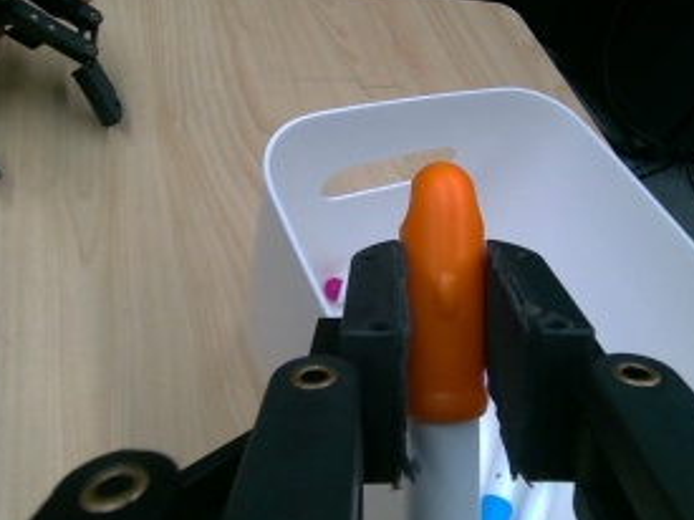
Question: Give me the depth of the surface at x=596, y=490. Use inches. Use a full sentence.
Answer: The distance between the lens and the surface at x=596, y=490 is 2.7 inches.

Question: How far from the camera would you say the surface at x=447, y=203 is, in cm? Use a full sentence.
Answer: Relative to the camera, the surface at x=447, y=203 sits at a depth of 10.2 centimetres.

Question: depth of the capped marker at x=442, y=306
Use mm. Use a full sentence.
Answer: In camera coordinates, the capped marker at x=442, y=306 has a depth of 96 millimetres.

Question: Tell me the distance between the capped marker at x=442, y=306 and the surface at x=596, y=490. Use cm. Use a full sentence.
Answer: A straight line from the capped marker at x=442, y=306 to the surface at x=596, y=490 would be 3.8 centimetres long.

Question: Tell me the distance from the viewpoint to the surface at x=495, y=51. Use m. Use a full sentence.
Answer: From the viewpoint of this photo, the surface at x=495, y=51 is 0.579 metres away.

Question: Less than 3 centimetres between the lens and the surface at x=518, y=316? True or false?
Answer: False

